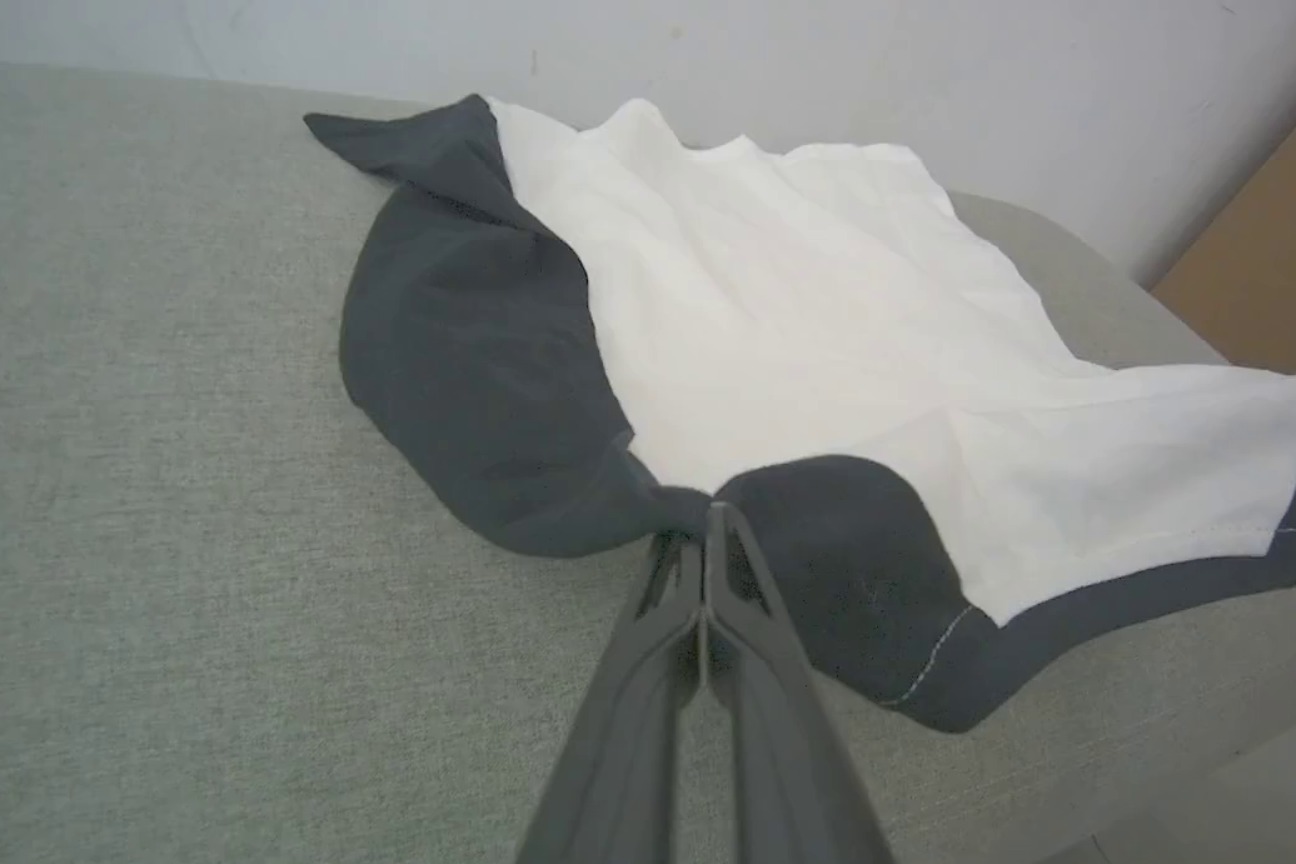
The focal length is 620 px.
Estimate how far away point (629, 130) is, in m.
0.39
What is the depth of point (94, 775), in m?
0.14
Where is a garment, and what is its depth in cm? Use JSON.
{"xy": [669, 326], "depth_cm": 28.2}
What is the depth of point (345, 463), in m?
0.20
